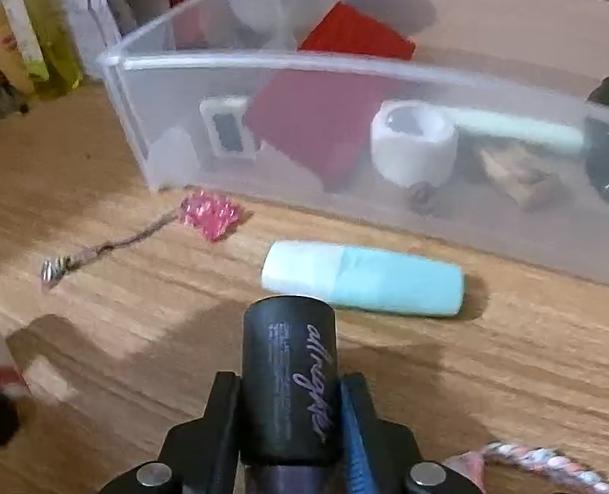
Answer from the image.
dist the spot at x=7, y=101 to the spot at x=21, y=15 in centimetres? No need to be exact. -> Approximately 9 centimeters.
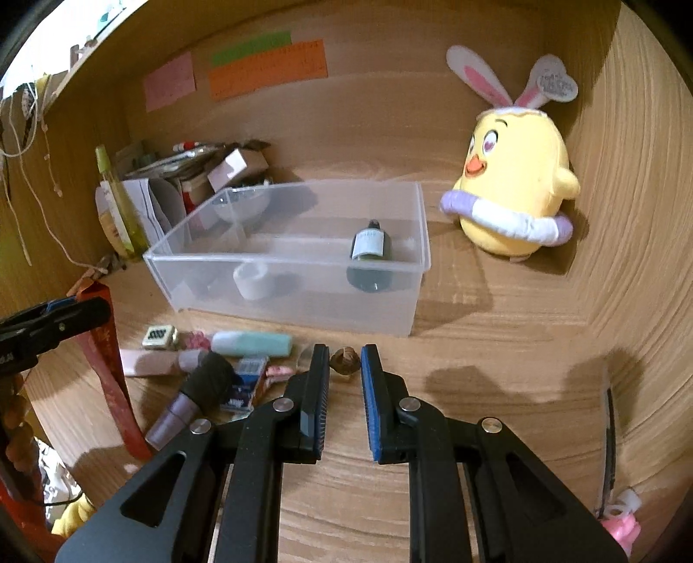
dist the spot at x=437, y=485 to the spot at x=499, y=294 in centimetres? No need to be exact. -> Approximately 24 centimeters.
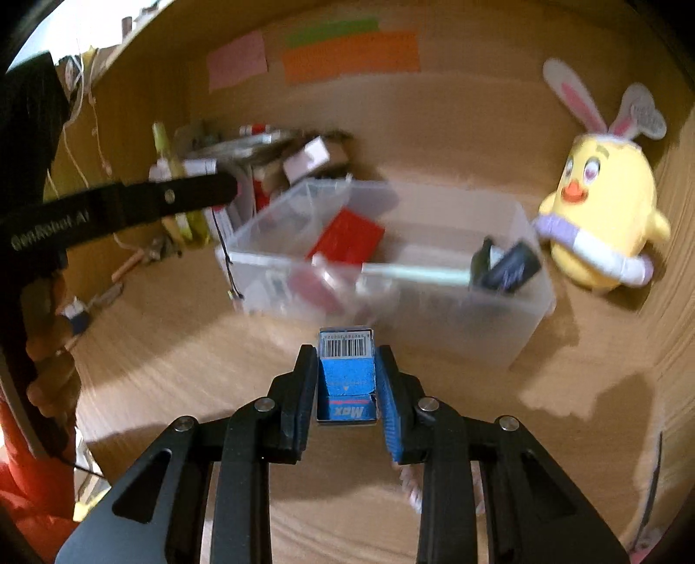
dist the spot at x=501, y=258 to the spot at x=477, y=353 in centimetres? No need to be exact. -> Approximately 7 centimeters.
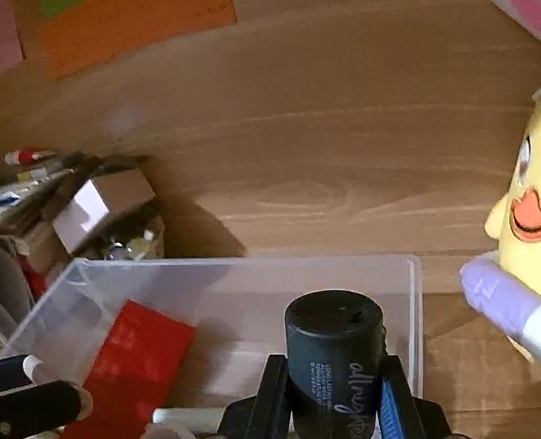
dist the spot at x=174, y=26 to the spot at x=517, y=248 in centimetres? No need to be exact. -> Approximately 29 centimeters.
